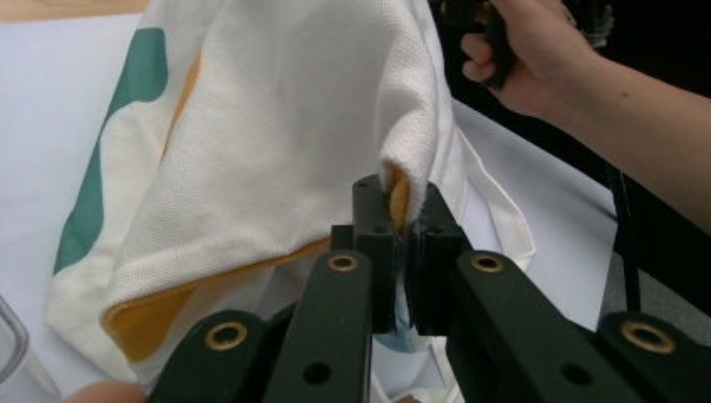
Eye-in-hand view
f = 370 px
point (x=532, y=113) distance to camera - 320 millimetres.
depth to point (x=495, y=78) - 320 millimetres.
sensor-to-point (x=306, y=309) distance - 62 millimetres.
